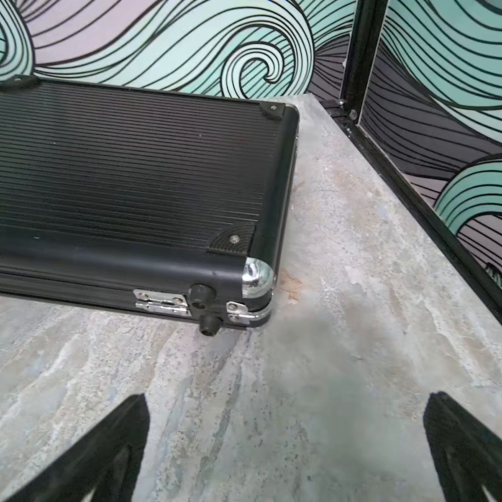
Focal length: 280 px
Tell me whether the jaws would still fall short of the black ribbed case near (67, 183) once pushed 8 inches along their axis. nope
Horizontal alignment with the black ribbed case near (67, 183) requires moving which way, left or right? left
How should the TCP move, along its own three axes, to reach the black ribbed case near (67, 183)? left by 5.9 inches, up by 1.5 inches, forward by 5.1 inches
